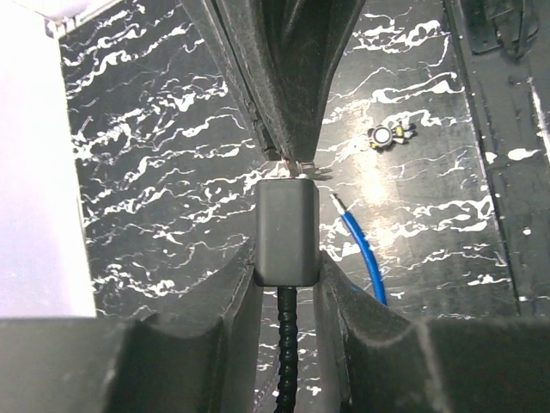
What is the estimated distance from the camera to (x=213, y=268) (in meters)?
0.606

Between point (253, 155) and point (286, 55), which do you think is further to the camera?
point (253, 155)

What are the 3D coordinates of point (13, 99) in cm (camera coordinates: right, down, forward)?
(-48.4, -19.8, 70.7)

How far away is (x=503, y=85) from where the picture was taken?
426 mm

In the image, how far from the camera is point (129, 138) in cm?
69.2

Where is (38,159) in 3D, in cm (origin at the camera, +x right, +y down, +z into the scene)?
(-44.8, -8.9, 72.1)

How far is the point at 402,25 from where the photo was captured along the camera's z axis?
1.567 ft

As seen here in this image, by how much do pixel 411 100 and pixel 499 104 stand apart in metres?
0.103

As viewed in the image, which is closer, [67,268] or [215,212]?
[215,212]

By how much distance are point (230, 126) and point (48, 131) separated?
0.411m

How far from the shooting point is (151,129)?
668mm

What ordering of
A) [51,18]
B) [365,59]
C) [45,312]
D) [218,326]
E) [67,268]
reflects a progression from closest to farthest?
[218,326] < [365,59] < [45,312] < [67,268] < [51,18]

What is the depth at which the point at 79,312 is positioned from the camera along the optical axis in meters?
0.712

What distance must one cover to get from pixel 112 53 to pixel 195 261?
1.409 ft

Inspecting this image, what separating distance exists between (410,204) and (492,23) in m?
0.235

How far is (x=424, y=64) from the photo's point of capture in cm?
46.5

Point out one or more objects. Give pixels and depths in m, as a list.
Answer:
- black lock (286,228): 0.103 m

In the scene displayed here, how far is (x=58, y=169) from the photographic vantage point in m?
0.754
